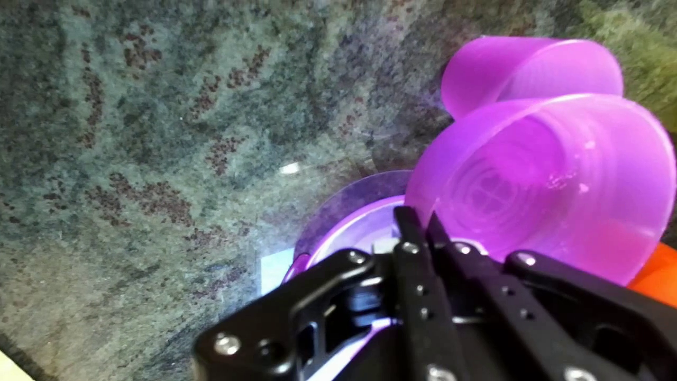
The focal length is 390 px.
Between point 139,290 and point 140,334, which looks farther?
point 140,334

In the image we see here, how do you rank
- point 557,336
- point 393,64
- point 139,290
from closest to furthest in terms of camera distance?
point 557,336
point 393,64
point 139,290

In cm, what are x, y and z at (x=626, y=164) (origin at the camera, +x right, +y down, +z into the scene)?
(12.3, -1.2, 16.8)

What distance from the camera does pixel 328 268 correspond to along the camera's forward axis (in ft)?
0.372

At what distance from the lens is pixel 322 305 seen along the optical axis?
0.332 feet

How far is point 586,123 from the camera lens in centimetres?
16.6

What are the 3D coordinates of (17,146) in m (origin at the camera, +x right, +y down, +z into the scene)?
(-0.200, -0.028, 0.240)

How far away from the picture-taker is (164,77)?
236mm

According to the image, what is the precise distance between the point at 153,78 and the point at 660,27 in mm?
349

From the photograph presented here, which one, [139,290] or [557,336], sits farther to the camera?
[139,290]

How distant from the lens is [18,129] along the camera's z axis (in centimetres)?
23.5

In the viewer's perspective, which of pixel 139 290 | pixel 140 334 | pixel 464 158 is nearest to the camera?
pixel 464 158

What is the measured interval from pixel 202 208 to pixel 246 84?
0.321 feet

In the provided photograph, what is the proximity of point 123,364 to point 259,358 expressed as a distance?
33.7 centimetres

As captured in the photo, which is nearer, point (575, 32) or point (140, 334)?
point (575, 32)

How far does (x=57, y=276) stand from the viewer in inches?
11.42

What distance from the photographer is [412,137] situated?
0.287 m

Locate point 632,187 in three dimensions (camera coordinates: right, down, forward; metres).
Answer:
(0.128, -0.002, 0.170)

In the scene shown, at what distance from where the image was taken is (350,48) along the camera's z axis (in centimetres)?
24.7

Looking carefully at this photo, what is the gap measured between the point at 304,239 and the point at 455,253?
204mm

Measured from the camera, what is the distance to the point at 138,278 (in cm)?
30.4

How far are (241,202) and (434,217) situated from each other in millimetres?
175

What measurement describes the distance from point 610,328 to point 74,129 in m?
0.284
